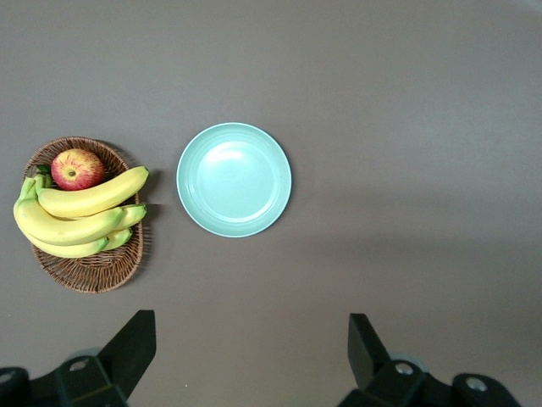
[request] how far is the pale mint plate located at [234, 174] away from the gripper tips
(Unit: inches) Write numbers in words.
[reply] seventeen inches
